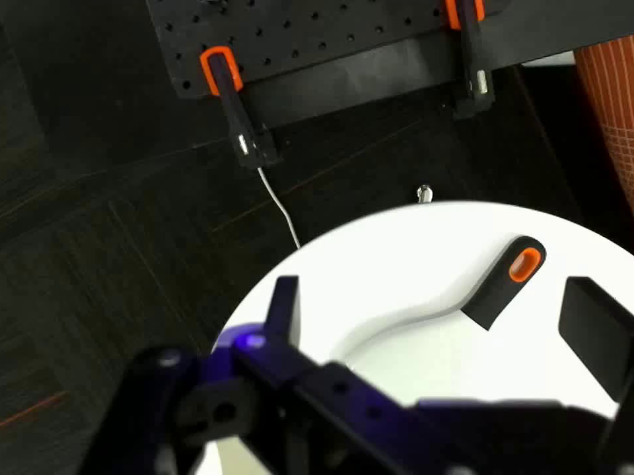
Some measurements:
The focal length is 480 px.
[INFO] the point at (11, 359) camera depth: 1446 mm
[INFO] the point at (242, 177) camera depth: 1289 mm
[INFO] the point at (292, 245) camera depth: 1306 mm
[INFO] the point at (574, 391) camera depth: 514 mm
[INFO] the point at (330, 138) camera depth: 1257 mm
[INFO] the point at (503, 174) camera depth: 1228 mm
